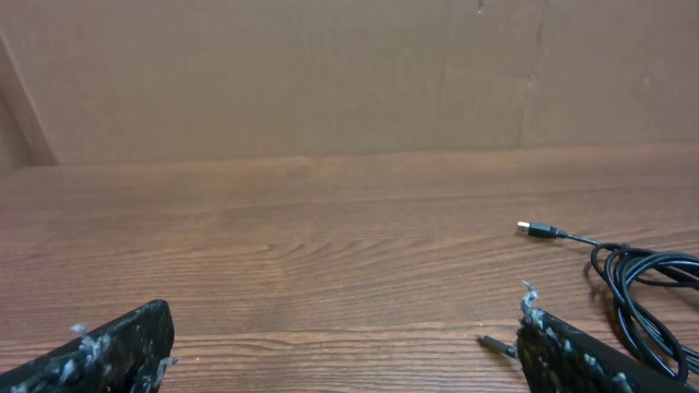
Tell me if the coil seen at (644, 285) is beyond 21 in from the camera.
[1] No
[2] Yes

1

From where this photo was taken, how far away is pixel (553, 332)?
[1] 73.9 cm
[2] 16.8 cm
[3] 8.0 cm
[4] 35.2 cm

3

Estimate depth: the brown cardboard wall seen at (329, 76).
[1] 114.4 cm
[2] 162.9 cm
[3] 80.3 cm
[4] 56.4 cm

4

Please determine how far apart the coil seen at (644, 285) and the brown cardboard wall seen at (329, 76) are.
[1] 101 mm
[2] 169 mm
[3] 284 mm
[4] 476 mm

4

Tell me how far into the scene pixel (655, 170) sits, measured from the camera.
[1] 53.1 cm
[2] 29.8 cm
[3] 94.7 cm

1

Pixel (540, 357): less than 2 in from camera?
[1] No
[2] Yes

1

